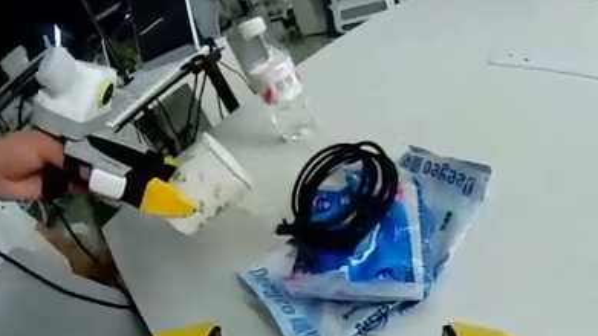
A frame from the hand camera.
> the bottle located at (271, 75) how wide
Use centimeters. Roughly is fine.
6 cm
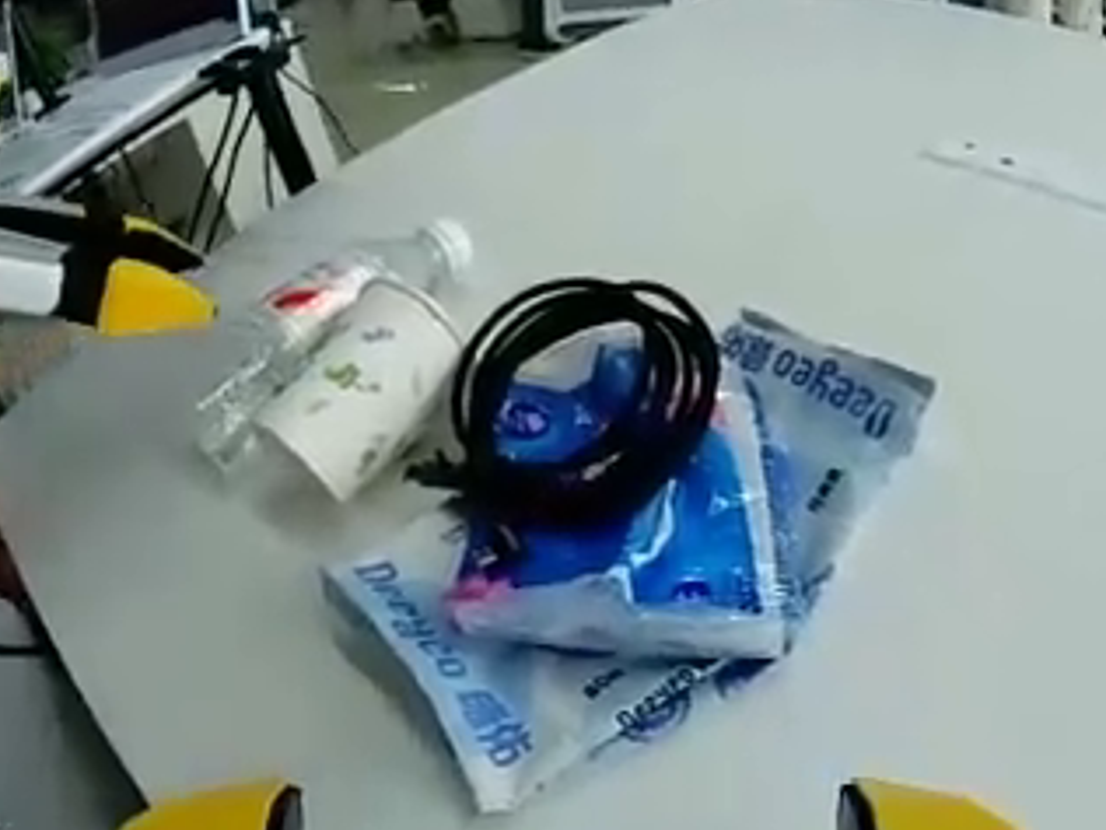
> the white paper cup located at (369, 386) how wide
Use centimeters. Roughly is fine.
5 cm
